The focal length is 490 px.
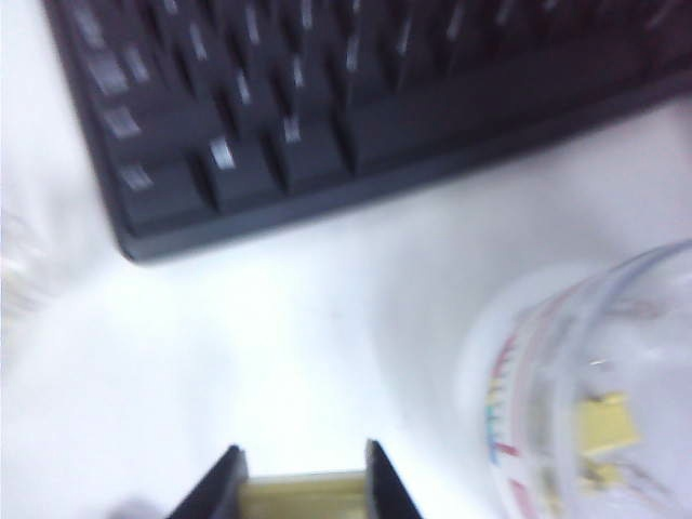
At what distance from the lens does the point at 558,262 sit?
180 millimetres

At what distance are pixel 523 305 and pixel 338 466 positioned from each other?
8.5 cm

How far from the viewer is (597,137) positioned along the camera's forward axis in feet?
0.625

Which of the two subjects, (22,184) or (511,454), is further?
(22,184)

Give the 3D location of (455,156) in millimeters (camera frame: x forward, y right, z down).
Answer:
(173, 35, -37)

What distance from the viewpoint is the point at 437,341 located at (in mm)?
173

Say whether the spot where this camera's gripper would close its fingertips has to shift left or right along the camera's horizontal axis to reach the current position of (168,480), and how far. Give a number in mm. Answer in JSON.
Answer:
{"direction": "left", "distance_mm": 52}

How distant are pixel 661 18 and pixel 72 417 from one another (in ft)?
0.811

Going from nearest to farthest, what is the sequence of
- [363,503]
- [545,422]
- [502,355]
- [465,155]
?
[363,503] < [545,422] < [502,355] < [465,155]

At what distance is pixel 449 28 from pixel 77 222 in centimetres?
14.9

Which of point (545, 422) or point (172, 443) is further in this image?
point (172, 443)

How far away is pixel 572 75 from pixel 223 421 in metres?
0.170

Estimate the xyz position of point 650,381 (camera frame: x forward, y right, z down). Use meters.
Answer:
(0.171, 0.103, 0.042)

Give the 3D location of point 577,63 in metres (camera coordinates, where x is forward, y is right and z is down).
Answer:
(0.174, 0.078, -0.070)

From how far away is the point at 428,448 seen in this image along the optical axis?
0.166 metres

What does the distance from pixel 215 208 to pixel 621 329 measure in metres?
0.147

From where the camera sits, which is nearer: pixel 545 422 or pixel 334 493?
pixel 334 493

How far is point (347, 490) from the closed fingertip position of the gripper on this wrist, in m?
0.010

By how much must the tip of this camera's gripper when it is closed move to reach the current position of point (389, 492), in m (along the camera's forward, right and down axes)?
(-0.015, 0.015, 0.000)

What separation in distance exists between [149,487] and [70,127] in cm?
13.3

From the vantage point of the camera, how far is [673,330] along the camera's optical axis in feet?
0.575

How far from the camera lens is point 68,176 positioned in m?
0.182

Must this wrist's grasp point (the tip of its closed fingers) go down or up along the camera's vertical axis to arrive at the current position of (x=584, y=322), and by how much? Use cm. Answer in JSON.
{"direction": "up", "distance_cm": 2.4}

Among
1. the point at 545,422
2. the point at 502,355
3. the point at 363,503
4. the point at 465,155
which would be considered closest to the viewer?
the point at 363,503

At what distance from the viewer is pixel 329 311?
17.4 centimetres

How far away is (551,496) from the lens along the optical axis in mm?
111

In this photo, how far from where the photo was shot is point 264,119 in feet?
0.538
